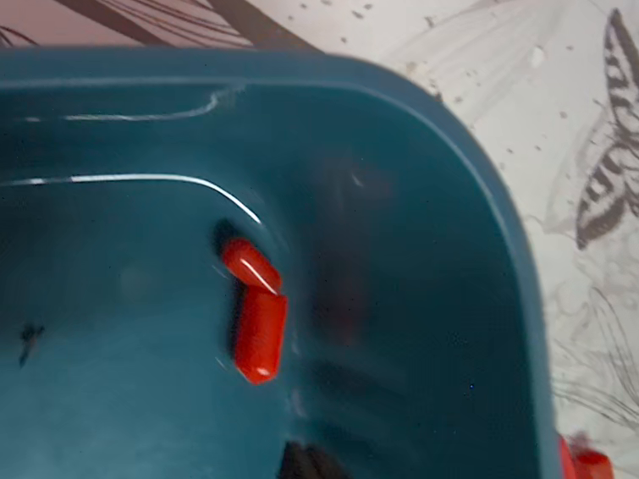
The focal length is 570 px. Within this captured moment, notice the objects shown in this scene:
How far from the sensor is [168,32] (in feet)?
0.473

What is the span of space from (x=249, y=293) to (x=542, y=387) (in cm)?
6.8

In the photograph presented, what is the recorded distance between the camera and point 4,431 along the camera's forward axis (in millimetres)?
123

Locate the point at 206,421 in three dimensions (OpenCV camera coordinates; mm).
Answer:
(-30, 45, 157)

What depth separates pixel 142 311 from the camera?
0.470 ft

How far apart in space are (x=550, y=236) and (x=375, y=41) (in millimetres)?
97

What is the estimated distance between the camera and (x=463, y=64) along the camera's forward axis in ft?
0.701

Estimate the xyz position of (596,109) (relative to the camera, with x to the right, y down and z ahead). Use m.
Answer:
(0.095, -0.048, 0.257)

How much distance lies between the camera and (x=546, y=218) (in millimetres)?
242

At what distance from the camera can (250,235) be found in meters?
0.161

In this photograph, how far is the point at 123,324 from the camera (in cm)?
14.0

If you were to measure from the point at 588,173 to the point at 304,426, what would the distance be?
148 mm

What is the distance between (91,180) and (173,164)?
0.021 m

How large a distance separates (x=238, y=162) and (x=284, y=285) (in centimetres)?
3.7

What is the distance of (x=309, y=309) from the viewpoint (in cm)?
16.3

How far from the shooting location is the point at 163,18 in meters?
0.143

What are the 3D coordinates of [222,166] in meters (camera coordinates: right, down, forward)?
(-0.025, -0.017, 0.147)

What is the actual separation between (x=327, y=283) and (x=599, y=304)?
0.463ft
